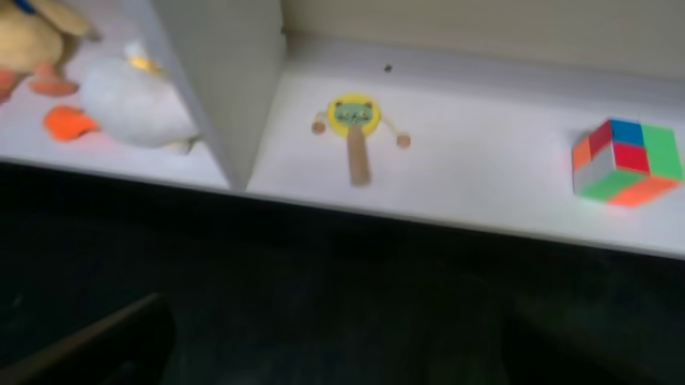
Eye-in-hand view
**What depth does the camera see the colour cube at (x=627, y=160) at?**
27.5 centimeters.

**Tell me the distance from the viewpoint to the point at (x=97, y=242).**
37.8 centimeters.

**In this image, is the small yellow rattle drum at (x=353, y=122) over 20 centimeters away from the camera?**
Yep.

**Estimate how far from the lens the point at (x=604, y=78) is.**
38.4 centimeters.

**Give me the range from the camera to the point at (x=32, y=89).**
33.5 centimeters.

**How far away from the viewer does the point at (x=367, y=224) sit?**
39.2 centimeters.

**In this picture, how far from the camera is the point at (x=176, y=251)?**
37.5 centimeters.

